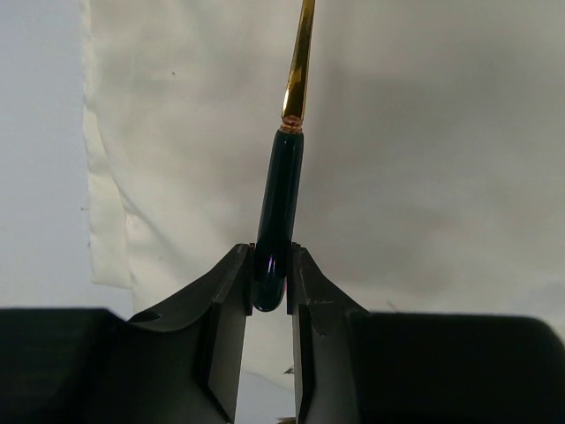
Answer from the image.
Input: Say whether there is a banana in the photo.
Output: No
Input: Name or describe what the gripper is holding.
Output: A dark green and gold handle
Input: Hey, which is nearer the camera, the gold utensil near 281,195 or the spot at 117,186?
Output: The gold utensil near 281,195.
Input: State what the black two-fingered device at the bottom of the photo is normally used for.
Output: Grasping and holding objects
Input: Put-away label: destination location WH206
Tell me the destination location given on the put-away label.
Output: The destination location is WH206.
